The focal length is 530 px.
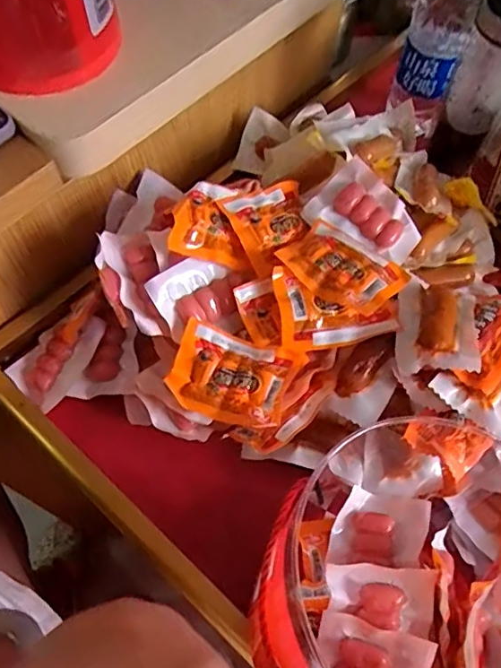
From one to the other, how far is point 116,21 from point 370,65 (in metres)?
0.351

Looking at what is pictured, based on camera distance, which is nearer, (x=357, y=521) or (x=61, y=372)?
(x=357, y=521)

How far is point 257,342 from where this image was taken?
41.6cm

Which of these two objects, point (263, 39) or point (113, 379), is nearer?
point (113, 379)

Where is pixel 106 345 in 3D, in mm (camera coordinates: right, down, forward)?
(-124, 12, 455)

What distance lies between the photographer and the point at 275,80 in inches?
23.80

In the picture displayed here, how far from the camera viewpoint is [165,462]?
1.471 ft

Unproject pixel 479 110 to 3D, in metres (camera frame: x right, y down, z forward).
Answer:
(0.222, -0.212, 0.537)

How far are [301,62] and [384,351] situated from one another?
1.255 feet

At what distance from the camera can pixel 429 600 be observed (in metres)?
0.325

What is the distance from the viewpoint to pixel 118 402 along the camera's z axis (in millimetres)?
446

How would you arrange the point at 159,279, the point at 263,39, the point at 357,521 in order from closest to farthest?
the point at 357,521 → the point at 159,279 → the point at 263,39

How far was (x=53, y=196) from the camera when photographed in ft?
1.461

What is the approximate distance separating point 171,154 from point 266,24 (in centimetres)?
14.5

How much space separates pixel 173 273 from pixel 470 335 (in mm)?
231

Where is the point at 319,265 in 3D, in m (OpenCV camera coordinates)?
(0.054, -0.052, 0.425)

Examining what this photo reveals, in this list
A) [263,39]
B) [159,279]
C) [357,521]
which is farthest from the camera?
[263,39]

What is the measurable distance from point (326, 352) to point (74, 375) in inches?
8.47

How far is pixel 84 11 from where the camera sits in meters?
0.420

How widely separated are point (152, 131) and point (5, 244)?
15.9cm

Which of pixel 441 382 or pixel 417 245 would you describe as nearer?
pixel 441 382

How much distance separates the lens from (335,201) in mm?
459

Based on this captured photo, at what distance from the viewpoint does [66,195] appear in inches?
17.97
